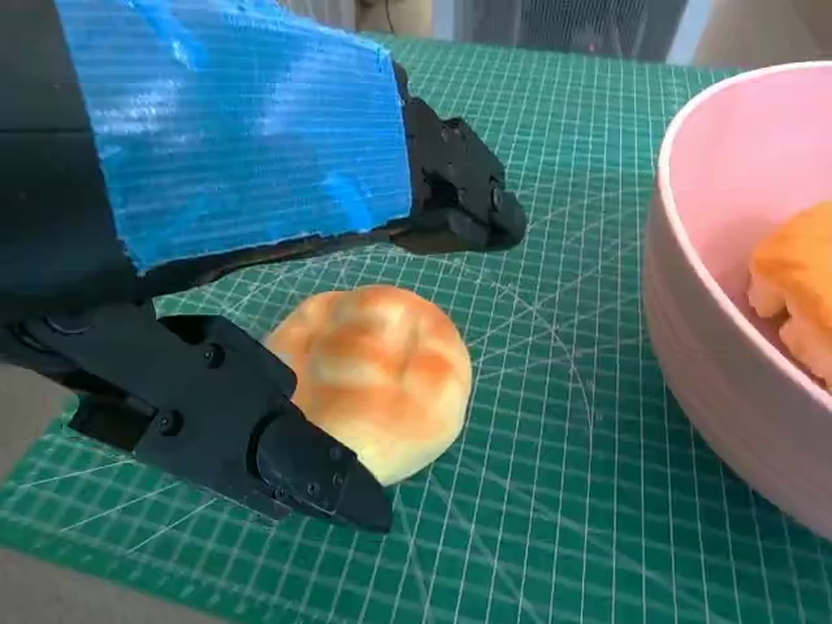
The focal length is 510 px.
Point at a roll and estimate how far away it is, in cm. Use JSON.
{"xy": [378, 376], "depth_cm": 16.7}
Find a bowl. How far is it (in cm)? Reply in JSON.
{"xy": [729, 365], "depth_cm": 11.8}
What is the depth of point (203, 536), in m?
0.18
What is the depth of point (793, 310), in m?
0.19
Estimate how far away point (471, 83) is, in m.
0.38
